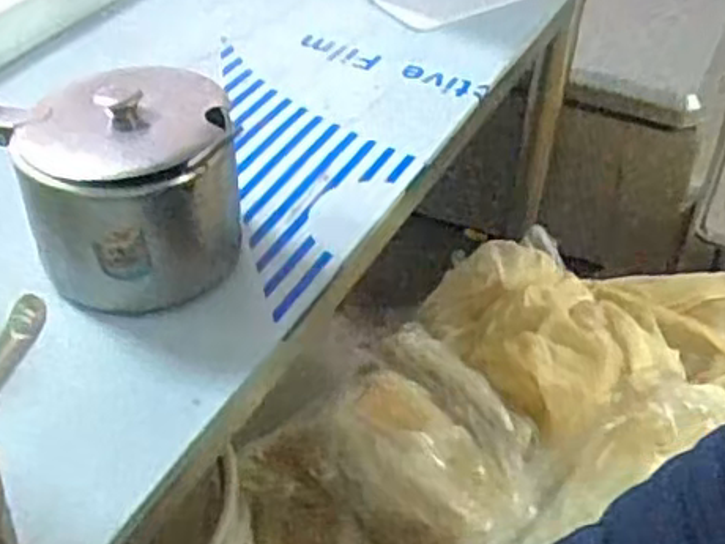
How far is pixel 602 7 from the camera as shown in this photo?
791mm

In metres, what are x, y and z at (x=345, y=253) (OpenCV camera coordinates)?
(-0.007, -0.008, 0.428)

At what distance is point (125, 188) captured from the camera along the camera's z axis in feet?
1.17

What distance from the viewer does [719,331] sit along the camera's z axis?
714mm

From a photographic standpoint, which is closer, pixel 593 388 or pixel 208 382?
pixel 208 382

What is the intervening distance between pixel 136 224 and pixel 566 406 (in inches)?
13.83

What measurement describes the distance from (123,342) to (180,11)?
0.26 meters

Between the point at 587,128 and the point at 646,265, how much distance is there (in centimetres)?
14.9

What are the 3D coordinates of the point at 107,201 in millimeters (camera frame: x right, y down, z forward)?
(-93, -26, 358)

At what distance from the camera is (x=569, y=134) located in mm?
771

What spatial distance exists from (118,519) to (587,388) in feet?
1.20

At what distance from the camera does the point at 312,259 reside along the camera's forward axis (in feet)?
1.40

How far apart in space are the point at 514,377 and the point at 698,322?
17.7 cm

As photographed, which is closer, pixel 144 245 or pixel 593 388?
pixel 144 245

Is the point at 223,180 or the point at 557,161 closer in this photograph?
the point at 223,180

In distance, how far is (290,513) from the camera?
0.57 metres

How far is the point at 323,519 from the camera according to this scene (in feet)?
1.85

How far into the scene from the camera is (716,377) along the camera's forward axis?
0.71 m

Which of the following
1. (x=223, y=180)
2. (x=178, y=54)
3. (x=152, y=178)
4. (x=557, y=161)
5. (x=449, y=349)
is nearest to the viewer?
(x=152, y=178)

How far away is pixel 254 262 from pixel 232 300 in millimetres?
28

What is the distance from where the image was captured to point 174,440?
0.35 metres

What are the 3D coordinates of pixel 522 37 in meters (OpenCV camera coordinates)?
(0.101, -0.148, 0.594)

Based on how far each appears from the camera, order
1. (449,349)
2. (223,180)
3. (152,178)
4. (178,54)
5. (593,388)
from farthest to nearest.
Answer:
(449,349) → (593,388) → (178,54) → (223,180) → (152,178)
